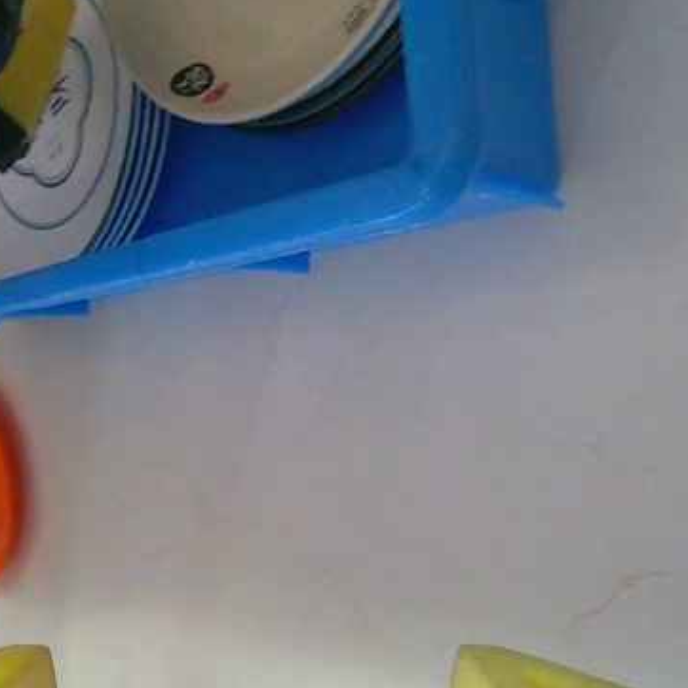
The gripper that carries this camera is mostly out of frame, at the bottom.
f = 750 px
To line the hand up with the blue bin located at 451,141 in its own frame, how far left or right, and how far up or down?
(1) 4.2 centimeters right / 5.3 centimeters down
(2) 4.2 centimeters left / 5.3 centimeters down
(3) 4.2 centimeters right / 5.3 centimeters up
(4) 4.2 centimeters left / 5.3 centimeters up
(3) 4.2 centimeters right / 5.3 centimeters up
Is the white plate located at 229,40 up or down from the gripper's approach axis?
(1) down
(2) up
(2) up
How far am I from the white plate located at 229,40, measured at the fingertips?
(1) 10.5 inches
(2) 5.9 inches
(1) 10.5 inches
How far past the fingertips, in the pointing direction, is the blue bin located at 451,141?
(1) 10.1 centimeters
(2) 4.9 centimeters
(1) 10.1 centimeters
